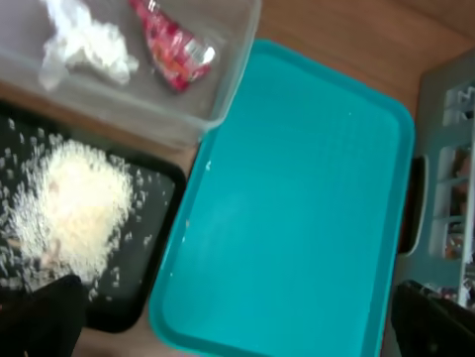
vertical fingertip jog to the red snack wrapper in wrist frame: Up: 34 mm
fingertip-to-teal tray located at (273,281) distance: 332 mm
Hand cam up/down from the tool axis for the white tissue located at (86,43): Up
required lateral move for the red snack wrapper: Left
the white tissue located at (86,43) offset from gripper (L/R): Left: 170 mm
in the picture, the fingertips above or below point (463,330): Above
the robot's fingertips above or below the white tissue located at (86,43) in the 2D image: Below
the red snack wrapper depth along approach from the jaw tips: 361 mm
